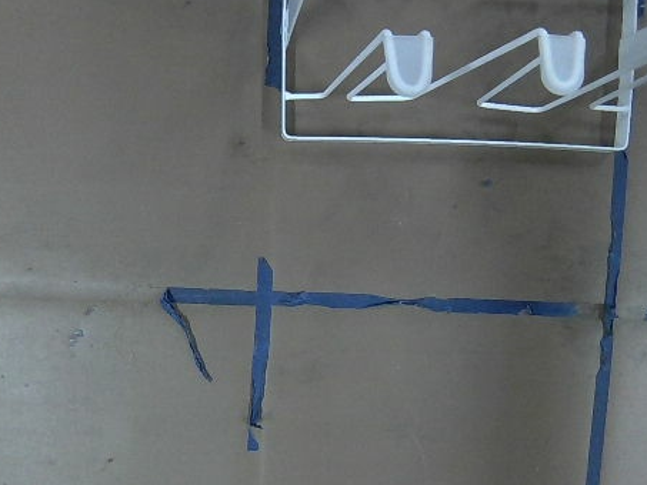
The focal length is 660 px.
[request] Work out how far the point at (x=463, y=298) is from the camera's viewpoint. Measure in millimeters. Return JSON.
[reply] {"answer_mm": 450}
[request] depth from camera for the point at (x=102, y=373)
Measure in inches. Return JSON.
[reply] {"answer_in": 16.5}
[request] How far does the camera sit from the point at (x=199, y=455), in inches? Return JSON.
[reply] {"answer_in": 17.0}
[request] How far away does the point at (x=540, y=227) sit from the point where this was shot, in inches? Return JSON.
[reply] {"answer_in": 17.9}
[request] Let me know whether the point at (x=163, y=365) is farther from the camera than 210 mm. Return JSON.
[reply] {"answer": true}
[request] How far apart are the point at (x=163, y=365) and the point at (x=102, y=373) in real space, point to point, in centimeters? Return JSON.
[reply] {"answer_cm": 3.9}
